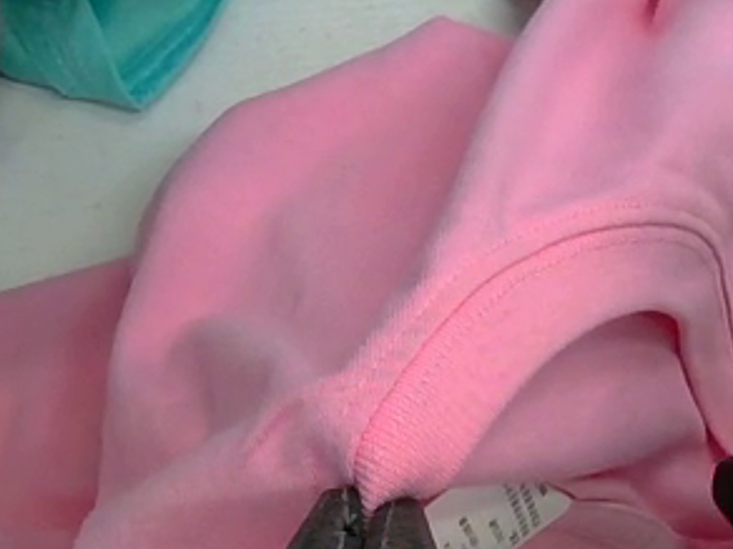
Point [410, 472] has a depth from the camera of 155 mm.
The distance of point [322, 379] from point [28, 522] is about 128 mm.
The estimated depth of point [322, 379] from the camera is 170 mm.
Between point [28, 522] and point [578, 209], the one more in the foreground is point [578, 209].
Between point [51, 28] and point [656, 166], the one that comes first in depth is point [656, 166].
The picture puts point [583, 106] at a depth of 235 mm.
